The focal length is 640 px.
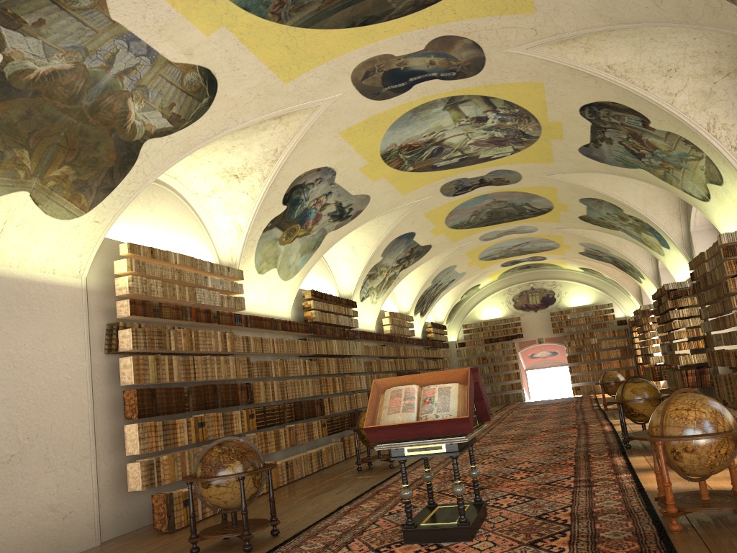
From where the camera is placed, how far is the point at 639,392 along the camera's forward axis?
13044mm

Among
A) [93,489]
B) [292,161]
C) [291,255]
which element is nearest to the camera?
[93,489]

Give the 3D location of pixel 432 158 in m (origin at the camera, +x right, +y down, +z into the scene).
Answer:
(1.64, -3.36, 16.42)

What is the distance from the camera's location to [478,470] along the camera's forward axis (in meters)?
8.46

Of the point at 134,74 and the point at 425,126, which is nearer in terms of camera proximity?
the point at 134,74

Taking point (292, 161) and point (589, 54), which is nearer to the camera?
point (589, 54)

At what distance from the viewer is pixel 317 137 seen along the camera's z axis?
13201 millimetres

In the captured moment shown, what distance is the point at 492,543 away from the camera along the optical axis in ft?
23.1

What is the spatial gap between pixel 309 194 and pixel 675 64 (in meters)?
8.11

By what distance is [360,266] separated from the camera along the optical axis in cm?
2164

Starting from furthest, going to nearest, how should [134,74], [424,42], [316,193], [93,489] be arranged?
[316,193], [424,42], [93,489], [134,74]

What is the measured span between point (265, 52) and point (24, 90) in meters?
3.56

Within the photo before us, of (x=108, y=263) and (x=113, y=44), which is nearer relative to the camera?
(x=113, y=44)

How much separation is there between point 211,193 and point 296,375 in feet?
16.9

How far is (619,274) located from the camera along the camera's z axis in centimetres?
3370

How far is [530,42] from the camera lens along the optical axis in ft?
35.2

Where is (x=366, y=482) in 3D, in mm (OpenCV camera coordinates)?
(-36, 3896, 12852)

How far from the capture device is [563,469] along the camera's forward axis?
1132 centimetres

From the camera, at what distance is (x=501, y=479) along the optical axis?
1116 centimetres

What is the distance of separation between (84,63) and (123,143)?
1695mm

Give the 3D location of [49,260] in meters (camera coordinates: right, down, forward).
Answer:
(-4.86, -0.44, 9.71)

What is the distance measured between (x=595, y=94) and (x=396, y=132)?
168 inches

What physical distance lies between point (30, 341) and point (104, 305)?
181 cm
